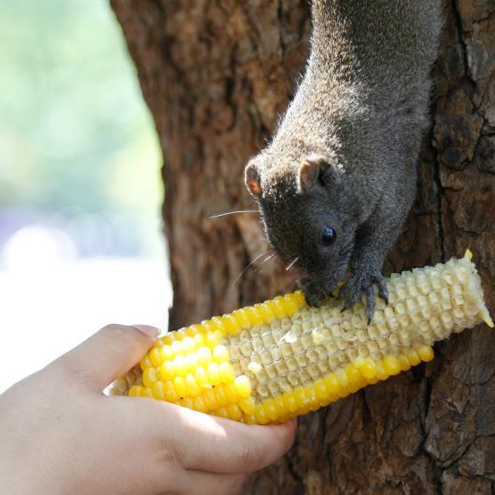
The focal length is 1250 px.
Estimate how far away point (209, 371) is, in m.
0.52
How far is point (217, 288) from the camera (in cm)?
68.5
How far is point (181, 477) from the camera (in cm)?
50.2
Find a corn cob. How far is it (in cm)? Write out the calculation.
Location: (308, 347)
Edge pixels: (112, 393), (482, 302)
Size in the image = √((482 − 112)² + (393 − 302)²) = 381 px
True size ≈ 16.0 cm
Depth = focal length × true size ÷ size in the image = 1250 × 16.0 ÷ 381 = 52.5 cm
